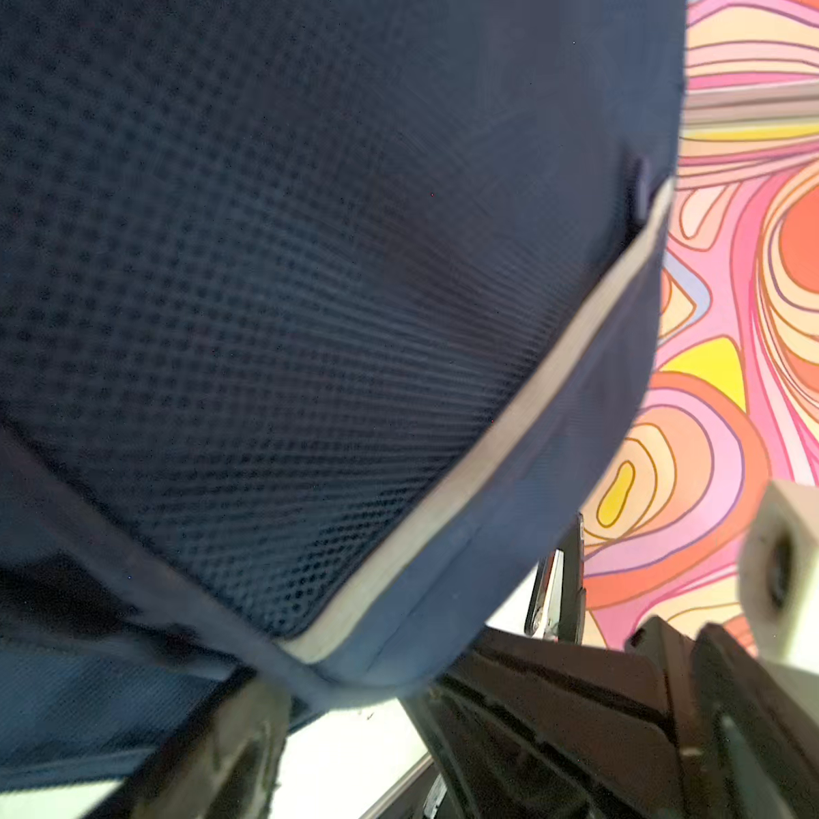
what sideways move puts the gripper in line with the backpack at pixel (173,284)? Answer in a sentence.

The sideways correction needed to align the end effector with the backpack at pixel (173,284) is 35 mm left.

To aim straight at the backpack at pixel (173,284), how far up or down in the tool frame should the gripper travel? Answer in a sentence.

On the wrist cam picture, the backpack at pixel (173,284) is away from where the fingers aim, vertically, by 75 mm up.

